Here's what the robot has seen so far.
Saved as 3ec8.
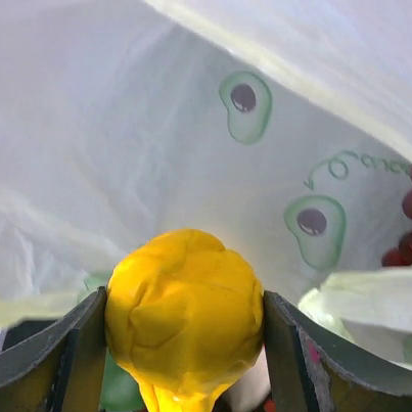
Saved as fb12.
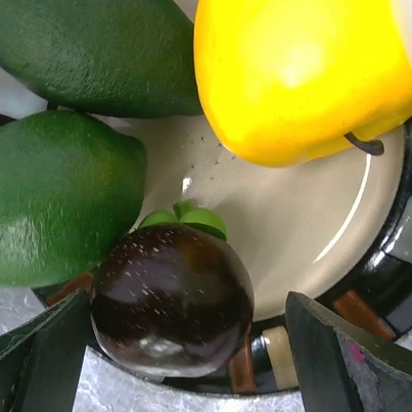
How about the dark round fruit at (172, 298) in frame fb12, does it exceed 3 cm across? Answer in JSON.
{"result": true}
